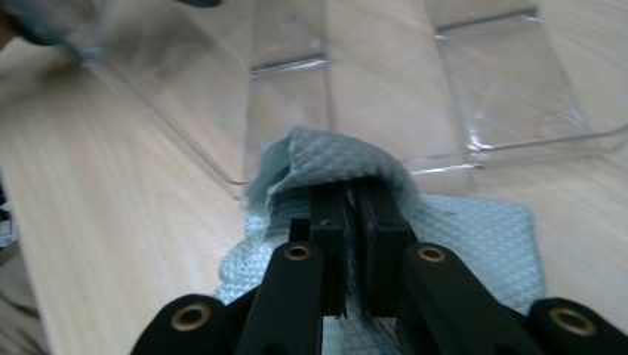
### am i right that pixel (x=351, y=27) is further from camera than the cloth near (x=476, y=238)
Yes

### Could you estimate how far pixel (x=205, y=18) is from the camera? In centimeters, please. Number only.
21.1

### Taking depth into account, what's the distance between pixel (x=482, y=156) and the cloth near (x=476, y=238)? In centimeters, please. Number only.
5.0

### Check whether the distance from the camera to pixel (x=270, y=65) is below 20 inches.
Yes

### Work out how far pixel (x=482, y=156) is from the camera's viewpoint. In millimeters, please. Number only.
132

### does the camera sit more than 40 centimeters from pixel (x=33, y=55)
No

